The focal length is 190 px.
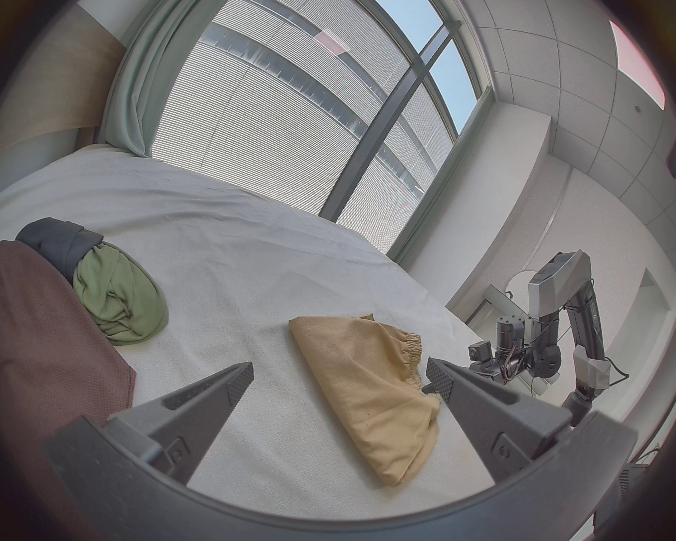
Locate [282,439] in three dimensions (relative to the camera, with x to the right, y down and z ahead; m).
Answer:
(-0.055, 0.170, 0.142)

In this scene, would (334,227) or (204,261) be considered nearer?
(204,261)

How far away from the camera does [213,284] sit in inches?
10.36

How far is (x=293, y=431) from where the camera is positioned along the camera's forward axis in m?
0.155

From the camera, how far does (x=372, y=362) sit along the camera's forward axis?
0.263 metres

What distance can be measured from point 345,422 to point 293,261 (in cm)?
39.1

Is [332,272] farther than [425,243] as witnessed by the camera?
No

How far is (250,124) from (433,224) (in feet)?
6.465

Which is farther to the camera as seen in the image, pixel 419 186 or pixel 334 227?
pixel 419 186

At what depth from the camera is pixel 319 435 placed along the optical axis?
6.38 inches

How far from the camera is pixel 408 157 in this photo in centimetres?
154.8

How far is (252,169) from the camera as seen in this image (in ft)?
3.321

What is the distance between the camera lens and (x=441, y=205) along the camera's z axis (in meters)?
1.888

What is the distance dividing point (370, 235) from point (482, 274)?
5.408 ft

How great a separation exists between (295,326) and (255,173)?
114.9 cm

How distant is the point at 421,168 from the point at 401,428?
214.4 cm

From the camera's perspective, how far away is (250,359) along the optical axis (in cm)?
20.0

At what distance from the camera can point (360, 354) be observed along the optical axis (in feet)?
0.841

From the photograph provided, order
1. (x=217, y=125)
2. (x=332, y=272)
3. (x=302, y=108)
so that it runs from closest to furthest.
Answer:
(x=332, y=272) < (x=217, y=125) < (x=302, y=108)

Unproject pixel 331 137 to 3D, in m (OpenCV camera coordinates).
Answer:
(-0.047, -0.969, 1.181)

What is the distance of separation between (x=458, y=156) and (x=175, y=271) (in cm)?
249.2

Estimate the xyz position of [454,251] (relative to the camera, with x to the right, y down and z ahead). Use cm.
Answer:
(125.5, -20.2, 180.3)

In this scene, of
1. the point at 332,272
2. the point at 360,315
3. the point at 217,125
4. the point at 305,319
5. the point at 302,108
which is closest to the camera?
the point at 305,319
